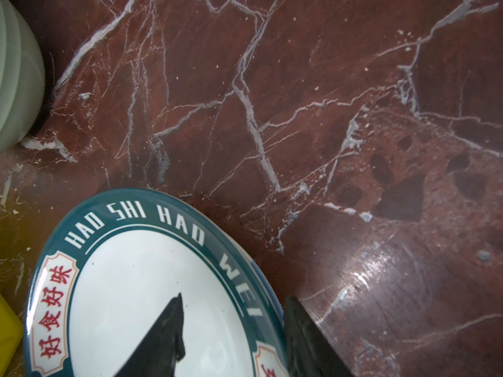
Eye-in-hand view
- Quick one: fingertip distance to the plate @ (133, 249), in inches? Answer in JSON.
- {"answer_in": 3.3}
